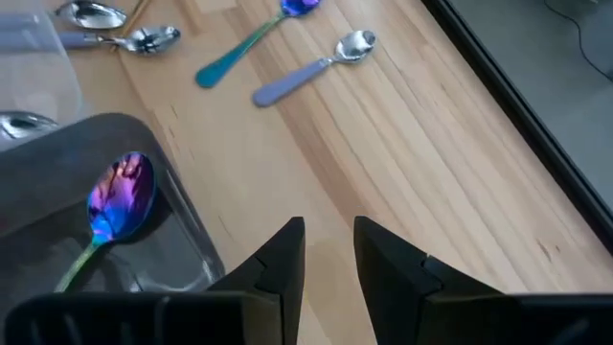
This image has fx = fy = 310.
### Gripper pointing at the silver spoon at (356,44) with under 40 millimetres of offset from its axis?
no

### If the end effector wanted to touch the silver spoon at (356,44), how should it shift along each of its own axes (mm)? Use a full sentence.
In the end effector's own frame, reaching the silver spoon at (356,44) takes a move of 48 millimetres to the right, 70 millimetres up and 281 millimetres forward.

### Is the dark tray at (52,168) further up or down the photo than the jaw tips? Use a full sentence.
In the photo, the dark tray at (52,168) appears further up.

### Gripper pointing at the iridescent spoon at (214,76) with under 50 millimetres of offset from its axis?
no

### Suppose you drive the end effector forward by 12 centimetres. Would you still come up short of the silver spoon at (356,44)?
yes

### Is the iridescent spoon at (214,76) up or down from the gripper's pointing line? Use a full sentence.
In the tool frame, pointing straight at the iridescent spoon at (214,76) requires the gripper to move up.

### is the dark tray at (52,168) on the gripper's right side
no

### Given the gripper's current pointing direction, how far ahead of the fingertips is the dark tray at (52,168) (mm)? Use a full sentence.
Only counting the approach direction, the dark tray at (52,168) is forward of the fingertip plane by 93 millimetres.

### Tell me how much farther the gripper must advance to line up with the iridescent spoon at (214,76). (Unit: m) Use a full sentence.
The iridescent spoon at (214,76) lies ahead of the gripper tips, along the gripper axis, by 0.226 metres.

